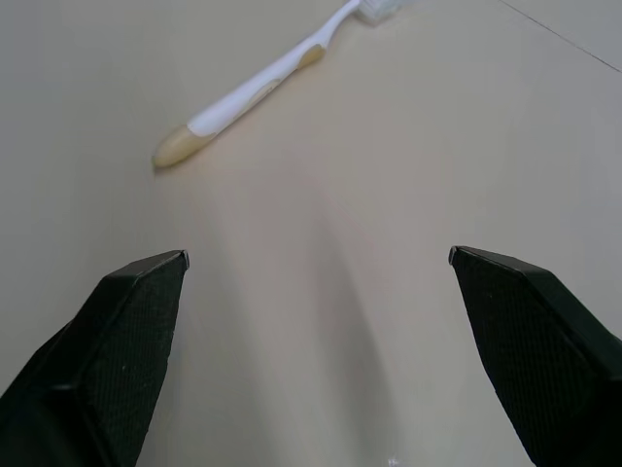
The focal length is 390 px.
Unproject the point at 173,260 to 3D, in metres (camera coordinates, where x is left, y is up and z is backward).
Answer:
(0.032, -0.007, -0.092)

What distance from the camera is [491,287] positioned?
0.082m

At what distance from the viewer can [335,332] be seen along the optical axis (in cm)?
14.8

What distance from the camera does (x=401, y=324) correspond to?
151 mm

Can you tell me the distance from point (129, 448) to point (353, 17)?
24.5 centimetres

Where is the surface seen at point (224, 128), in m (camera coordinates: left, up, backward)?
(0.038, 0.048, -0.178)

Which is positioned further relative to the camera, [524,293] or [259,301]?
[259,301]

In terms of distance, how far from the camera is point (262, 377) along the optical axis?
0.451 ft

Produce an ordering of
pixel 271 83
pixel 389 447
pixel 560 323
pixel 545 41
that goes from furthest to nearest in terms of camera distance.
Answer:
pixel 545 41 > pixel 271 83 > pixel 389 447 > pixel 560 323

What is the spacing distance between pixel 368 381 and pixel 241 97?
134 millimetres

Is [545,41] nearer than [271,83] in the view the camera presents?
No

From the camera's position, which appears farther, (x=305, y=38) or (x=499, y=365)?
(x=305, y=38)

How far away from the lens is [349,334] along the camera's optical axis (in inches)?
5.82

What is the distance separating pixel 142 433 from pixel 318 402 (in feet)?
0.255

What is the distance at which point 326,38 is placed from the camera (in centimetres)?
20.6

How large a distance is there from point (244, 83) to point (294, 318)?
4.47 inches

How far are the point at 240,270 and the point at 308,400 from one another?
5.5 centimetres

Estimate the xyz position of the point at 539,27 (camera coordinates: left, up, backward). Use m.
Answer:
(-0.161, 0.142, -0.261)

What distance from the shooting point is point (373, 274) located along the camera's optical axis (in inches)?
6.27

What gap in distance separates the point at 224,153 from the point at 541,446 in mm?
159

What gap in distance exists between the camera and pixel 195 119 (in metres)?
0.170

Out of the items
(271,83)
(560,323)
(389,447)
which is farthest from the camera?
(271,83)

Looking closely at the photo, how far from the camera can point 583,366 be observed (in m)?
0.057
